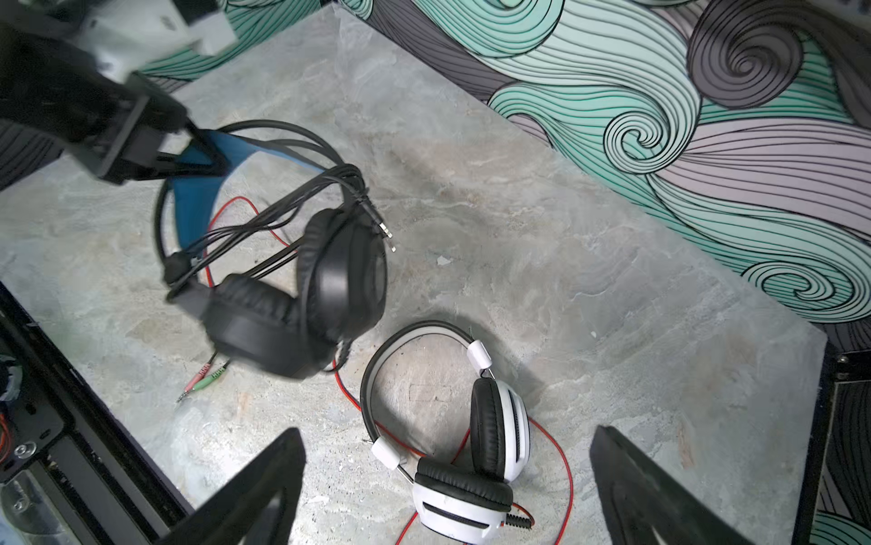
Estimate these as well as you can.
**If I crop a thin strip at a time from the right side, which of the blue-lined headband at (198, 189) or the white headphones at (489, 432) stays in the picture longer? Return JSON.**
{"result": "the blue-lined headband"}

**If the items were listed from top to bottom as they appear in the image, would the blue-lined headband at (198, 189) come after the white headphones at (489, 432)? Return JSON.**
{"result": "no"}

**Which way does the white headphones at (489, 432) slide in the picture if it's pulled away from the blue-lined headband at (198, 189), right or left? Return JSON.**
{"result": "right"}

